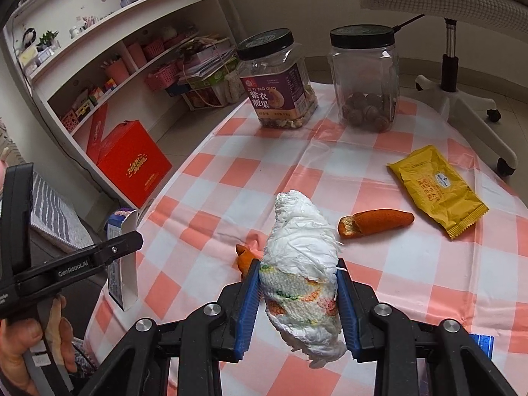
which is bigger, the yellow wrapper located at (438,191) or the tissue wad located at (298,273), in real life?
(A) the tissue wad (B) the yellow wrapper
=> B
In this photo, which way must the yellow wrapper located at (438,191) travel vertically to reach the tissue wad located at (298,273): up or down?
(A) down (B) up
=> A
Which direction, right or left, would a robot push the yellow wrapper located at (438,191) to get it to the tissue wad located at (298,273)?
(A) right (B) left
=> B
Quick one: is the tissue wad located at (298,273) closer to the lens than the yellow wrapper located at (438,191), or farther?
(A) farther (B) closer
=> B
